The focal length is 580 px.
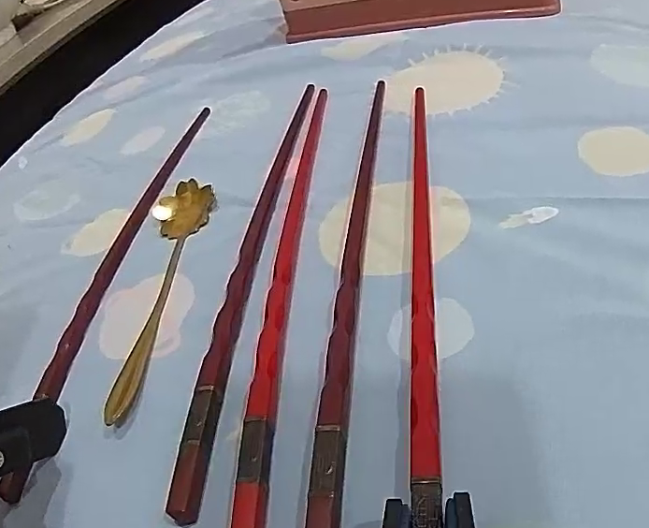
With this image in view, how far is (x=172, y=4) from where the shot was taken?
770 millimetres

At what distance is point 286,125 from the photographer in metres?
0.287

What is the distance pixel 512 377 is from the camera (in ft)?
0.464

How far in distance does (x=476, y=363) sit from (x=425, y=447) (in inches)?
1.14

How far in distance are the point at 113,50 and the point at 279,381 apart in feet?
2.323

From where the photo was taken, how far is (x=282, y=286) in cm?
19.0

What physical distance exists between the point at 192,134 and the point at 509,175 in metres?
0.183

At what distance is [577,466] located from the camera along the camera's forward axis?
4.63 inches

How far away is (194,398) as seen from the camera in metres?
0.165

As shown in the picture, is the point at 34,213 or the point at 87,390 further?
the point at 34,213

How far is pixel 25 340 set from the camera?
227 mm

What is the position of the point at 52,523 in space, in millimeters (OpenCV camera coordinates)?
(-88, 74, 153)

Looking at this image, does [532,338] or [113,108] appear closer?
[532,338]

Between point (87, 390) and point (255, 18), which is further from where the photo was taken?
point (255, 18)

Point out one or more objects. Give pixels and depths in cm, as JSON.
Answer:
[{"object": "bright red chopstick", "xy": [423, 309], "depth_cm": 16.6}]

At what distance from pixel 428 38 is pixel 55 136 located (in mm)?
285

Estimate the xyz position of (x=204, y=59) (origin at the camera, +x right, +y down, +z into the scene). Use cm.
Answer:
(-9.6, -15.9, 42.4)

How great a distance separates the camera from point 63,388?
195mm
